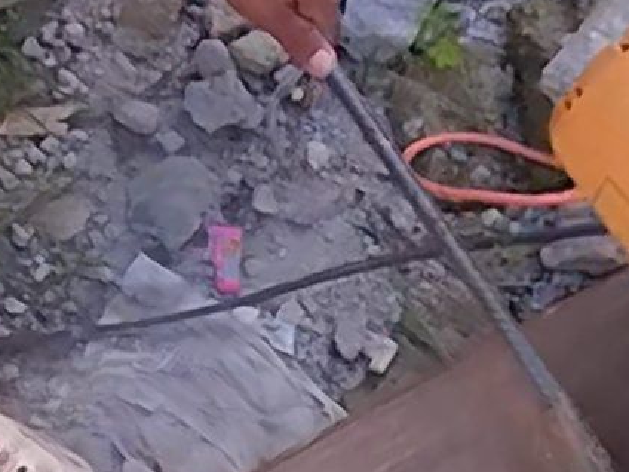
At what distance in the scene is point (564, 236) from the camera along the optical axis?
709 millimetres

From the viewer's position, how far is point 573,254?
71.1cm

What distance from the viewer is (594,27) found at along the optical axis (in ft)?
2.345

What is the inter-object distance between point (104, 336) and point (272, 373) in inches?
4.93

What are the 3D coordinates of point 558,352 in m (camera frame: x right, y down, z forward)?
(0.165, 0.079, 0.677)

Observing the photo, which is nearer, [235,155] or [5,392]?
[5,392]

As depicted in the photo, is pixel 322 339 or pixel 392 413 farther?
pixel 322 339

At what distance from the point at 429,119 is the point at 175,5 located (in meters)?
0.226

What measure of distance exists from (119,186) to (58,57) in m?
0.119

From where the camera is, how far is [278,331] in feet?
2.353

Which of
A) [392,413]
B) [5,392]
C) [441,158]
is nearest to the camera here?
[392,413]

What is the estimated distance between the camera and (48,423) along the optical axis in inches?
26.33

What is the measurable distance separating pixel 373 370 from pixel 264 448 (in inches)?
3.94

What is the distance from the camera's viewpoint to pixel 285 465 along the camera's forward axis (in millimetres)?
612

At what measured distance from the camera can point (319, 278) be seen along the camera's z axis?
0.736 metres

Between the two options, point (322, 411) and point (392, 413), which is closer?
point (392, 413)

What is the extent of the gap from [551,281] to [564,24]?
0.203 metres

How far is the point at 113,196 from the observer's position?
0.734m

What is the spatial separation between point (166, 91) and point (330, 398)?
0.274 m

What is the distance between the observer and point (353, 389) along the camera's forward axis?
27.84 inches

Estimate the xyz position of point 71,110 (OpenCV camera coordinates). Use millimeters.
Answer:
(-190, -99, 746)

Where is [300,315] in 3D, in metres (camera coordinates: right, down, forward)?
(-0.011, 0.060, 0.727)

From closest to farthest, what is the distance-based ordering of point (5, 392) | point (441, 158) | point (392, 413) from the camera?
1. point (392, 413)
2. point (5, 392)
3. point (441, 158)
